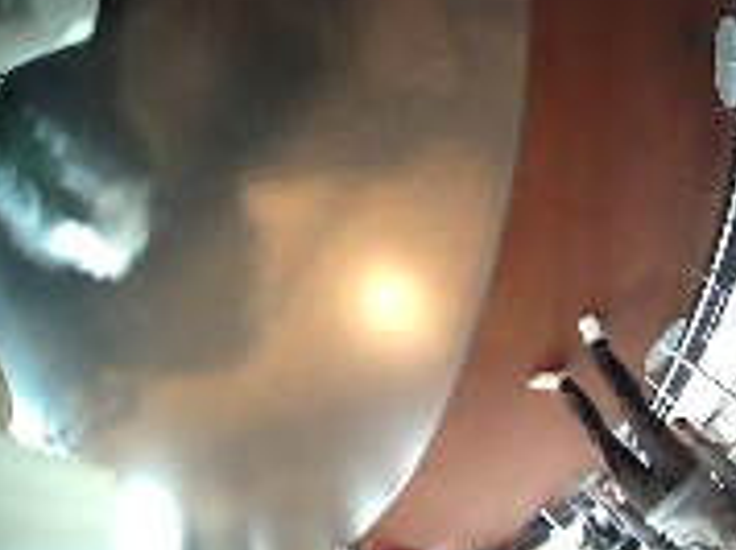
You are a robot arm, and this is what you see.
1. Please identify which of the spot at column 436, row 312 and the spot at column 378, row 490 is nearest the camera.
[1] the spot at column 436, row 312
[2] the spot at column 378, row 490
1
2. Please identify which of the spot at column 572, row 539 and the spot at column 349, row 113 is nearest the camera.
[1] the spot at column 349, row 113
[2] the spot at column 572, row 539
1
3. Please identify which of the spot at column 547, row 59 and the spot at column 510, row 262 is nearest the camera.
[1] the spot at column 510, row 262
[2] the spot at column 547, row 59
2
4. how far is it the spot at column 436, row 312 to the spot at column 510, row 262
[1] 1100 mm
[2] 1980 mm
1
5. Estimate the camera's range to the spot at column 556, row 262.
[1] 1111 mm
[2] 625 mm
1
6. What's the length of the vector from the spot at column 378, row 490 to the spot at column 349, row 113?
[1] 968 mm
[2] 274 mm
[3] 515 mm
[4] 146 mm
4
